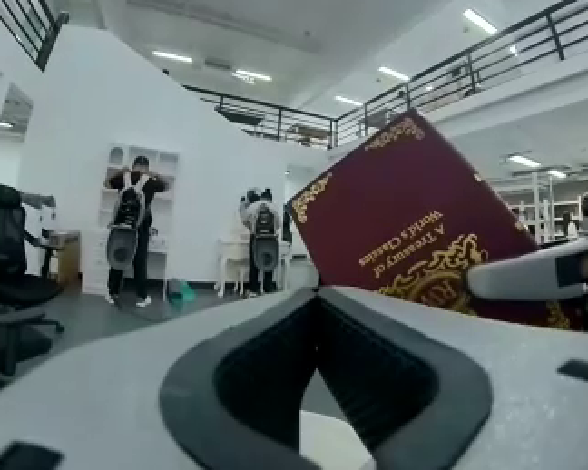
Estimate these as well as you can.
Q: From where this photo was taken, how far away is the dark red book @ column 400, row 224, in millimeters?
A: 238 mm
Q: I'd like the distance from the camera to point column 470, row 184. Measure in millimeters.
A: 211 mm
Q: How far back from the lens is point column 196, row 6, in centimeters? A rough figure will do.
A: 488 cm
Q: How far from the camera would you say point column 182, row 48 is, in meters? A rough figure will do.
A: 6.47 m
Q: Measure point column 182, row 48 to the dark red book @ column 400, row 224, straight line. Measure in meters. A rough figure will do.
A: 8.88 m
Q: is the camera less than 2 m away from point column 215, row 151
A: no
